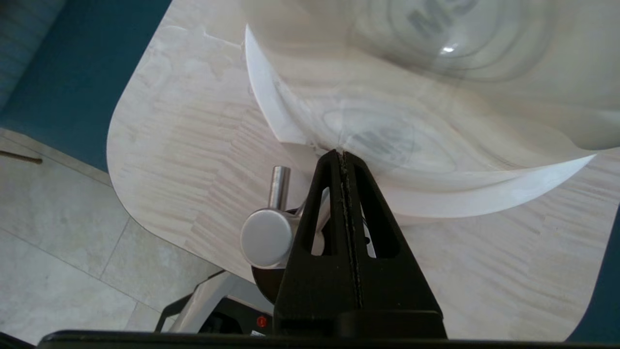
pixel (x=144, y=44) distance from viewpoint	814 millimetres
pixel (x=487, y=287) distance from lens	354 millimetres
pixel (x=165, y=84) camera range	449 millimetres
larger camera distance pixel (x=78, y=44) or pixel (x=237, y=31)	pixel (x=78, y=44)
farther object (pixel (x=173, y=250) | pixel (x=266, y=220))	pixel (x=173, y=250)
